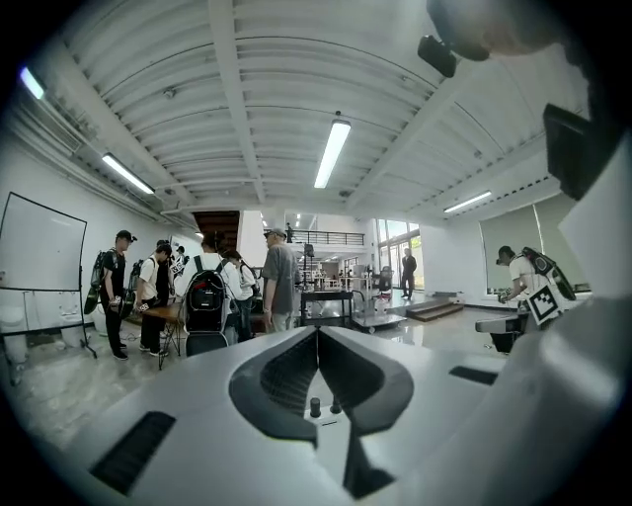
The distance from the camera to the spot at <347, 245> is 485.6 centimetres.
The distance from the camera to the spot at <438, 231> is 408.8 centimetres.
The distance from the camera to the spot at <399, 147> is 144.5 centimetres.
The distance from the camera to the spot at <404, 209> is 348.8 centimetres.
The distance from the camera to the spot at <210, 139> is 143.9 centimetres.
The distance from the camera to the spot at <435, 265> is 423.8 centimetres.
